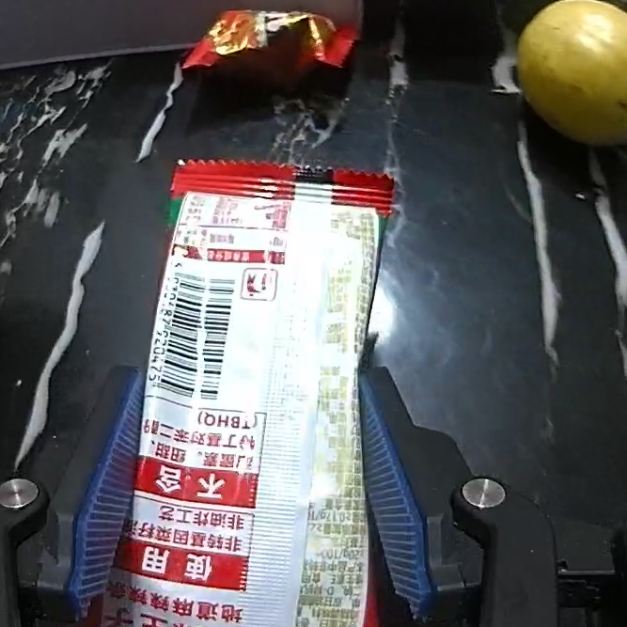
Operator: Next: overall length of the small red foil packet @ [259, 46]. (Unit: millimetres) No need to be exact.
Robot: 57 millimeters
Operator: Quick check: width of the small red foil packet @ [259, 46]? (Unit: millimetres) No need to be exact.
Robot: 30 millimeters
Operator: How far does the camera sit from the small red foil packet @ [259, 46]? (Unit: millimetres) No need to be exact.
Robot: 220 millimeters
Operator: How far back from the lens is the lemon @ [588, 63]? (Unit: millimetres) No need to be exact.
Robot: 167 millimeters
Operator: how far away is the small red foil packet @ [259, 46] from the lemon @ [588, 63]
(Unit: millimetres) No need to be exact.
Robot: 124 millimeters
